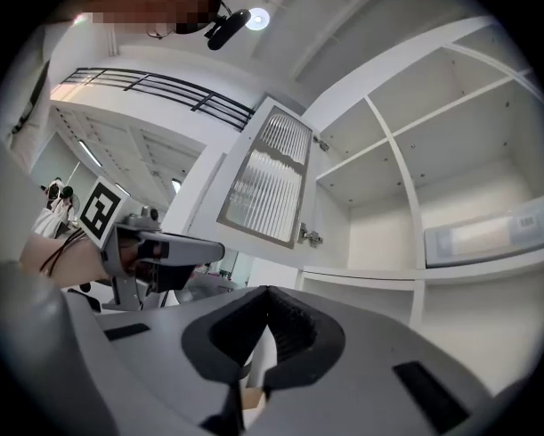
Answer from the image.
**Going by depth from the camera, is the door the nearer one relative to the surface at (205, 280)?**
yes

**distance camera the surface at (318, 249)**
39.6 cm

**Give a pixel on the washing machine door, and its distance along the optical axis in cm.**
no washing machine door in this image

